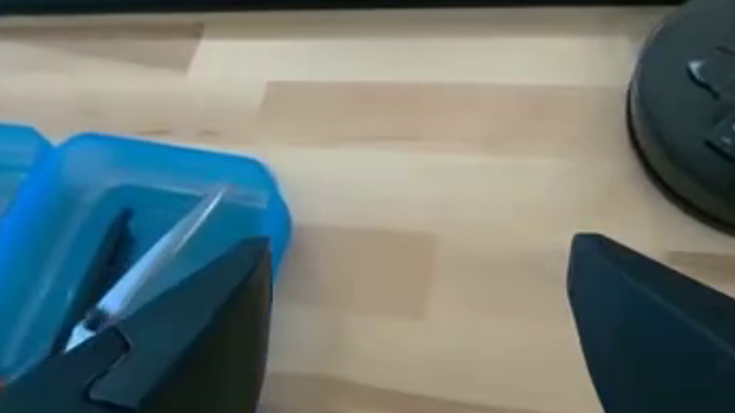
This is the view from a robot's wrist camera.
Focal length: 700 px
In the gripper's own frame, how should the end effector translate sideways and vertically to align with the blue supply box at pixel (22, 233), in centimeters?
19.5cm left, then 11.1cm down
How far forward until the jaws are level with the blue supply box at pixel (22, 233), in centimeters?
23.0cm
